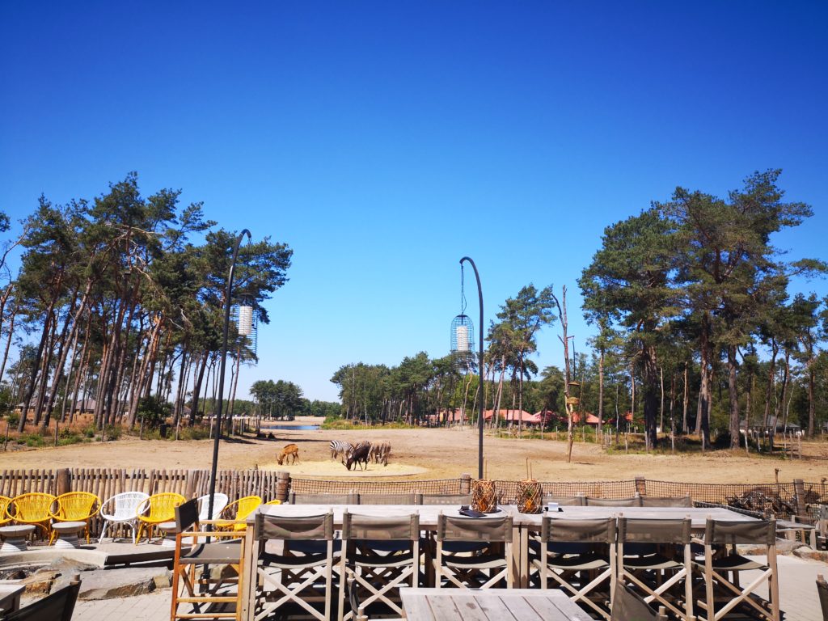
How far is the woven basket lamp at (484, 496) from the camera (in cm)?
625.0
